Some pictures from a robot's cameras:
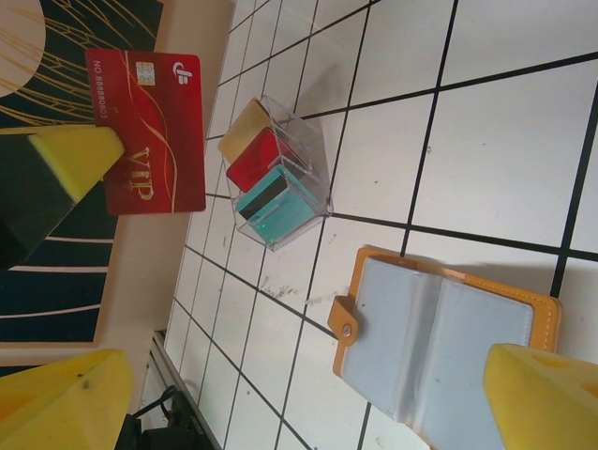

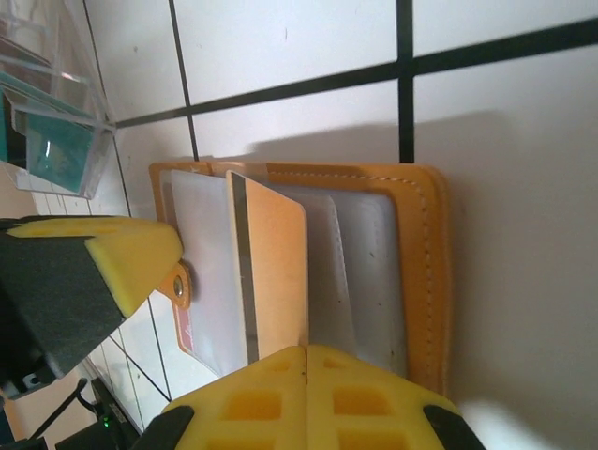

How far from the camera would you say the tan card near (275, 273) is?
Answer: 10.8 centimeters
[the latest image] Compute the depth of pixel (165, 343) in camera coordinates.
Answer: 24.8 centimeters
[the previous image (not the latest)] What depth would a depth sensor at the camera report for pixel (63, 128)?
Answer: 19.2 centimeters
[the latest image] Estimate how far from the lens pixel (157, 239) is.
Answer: 15.7 centimeters
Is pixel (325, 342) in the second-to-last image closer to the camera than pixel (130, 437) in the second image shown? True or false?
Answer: true
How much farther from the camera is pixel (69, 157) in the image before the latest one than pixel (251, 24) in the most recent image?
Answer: 6.0 centimeters
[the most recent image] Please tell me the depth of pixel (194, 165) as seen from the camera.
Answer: 15.4 centimeters
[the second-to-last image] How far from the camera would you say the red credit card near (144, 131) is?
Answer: 19.5 centimeters
